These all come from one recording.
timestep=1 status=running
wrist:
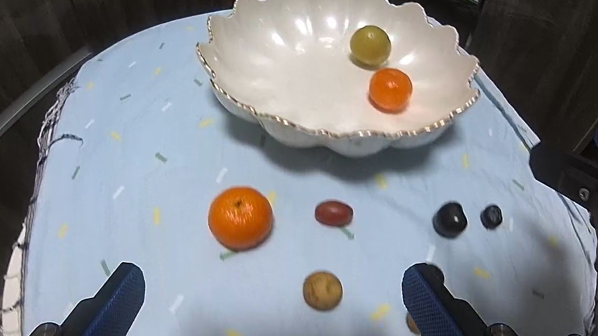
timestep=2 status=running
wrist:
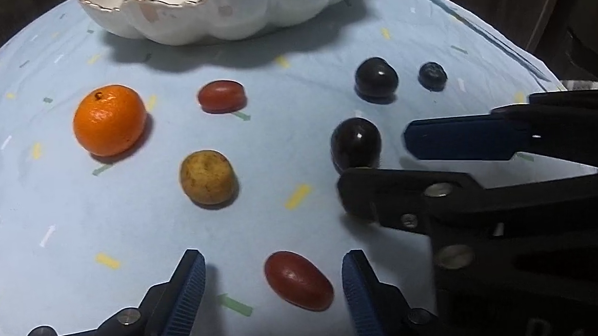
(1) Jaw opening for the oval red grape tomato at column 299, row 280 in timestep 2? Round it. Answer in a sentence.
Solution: The estimated width of the oval red grape tomato at column 299, row 280 in timestep 2 is 2 cm.
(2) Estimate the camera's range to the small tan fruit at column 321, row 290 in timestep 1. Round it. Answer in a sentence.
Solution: The range from the camera to the small tan fruit at column 321, row 290 in timestep 1 is 19 cm.
